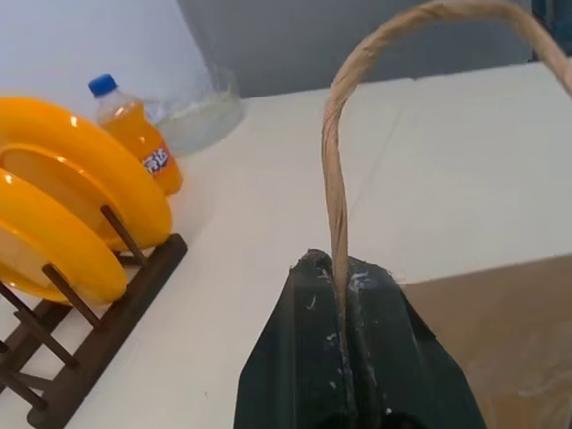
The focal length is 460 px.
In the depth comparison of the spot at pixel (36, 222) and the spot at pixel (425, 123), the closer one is the spot at pixel (36, 222).
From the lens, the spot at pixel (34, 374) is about 398 mm away.
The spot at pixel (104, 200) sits 387 mm from the camera.
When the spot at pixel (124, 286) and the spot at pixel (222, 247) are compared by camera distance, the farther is the spot at pixel (222, 247).
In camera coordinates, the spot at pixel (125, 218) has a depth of 403 mm.
